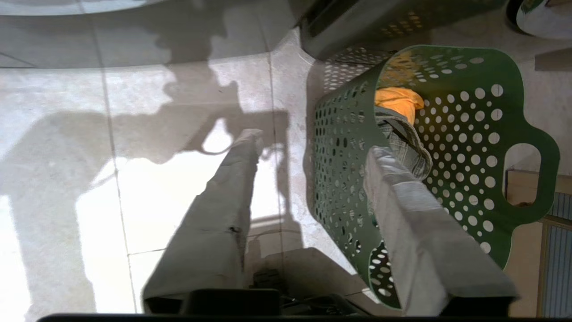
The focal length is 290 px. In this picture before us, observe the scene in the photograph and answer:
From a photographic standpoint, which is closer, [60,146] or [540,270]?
[60,146]

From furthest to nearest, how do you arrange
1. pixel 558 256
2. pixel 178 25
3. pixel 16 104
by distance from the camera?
1. pixel 558 256
2. pixel 16 104
3. pixel 178 25

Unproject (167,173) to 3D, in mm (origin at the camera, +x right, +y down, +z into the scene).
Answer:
(-257, 18, 629)

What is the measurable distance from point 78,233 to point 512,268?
1.19m

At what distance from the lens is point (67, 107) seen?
56.6 centimetres

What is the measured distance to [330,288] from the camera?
0.77 m

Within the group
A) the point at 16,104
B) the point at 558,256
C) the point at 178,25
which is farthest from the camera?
the point at 558,256

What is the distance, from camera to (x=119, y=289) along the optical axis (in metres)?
0.61

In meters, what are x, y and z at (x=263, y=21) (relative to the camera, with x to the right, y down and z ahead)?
(-0.032, -0.204, 0.413)

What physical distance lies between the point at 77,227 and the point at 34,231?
7.1 centimetres

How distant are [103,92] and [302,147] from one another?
0.44m

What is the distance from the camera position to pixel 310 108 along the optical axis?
28.43 inches

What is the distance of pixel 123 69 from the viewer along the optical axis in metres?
0.58

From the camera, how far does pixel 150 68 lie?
0.61 meters

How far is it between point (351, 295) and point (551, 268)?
0.57 meters

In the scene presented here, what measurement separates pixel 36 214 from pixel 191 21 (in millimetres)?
497

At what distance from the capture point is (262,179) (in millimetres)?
695

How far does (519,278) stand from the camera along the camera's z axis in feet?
2.92

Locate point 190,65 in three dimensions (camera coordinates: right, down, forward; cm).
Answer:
(-20.8, -21.8, 63.4)

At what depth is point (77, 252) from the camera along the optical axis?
57.9 centimetres

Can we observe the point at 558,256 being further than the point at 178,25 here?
Yes

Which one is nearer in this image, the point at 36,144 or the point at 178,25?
the point at 178,25

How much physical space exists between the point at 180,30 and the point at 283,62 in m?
0.36
